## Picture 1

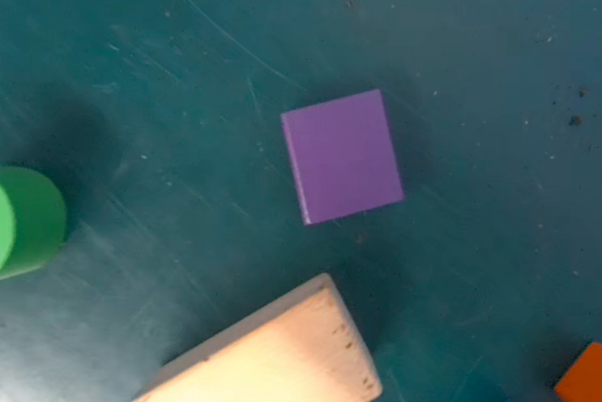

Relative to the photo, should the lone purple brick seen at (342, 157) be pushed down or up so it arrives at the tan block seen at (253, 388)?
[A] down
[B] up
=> A
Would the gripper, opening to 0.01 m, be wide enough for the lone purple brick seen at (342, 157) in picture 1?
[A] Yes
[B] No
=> B
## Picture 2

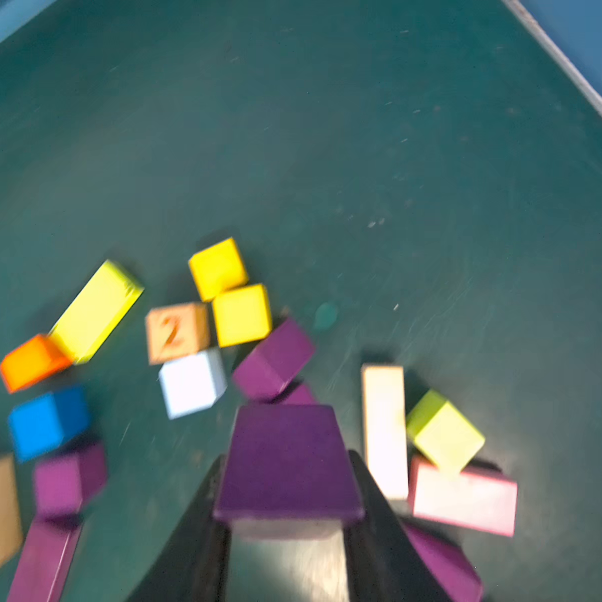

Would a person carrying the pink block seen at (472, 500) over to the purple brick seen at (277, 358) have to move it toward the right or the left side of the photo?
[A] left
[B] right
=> A
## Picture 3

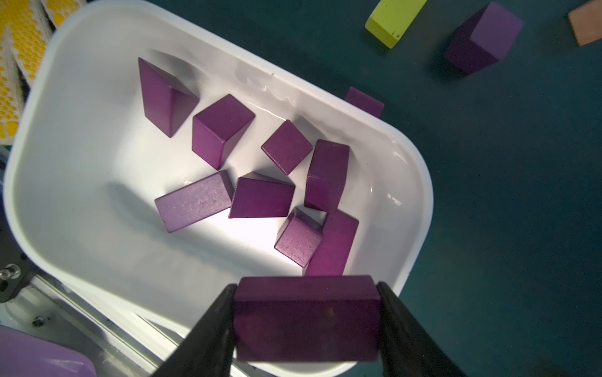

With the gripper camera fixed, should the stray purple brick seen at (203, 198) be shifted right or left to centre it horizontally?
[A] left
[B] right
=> B
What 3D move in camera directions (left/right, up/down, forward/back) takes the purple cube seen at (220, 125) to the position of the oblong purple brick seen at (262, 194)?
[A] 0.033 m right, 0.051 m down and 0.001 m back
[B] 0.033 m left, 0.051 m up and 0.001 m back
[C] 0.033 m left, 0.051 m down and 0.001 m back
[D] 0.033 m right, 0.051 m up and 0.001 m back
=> A
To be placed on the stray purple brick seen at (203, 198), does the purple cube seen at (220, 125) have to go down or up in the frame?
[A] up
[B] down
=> B
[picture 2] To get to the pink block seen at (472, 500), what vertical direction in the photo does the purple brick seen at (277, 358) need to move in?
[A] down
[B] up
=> A
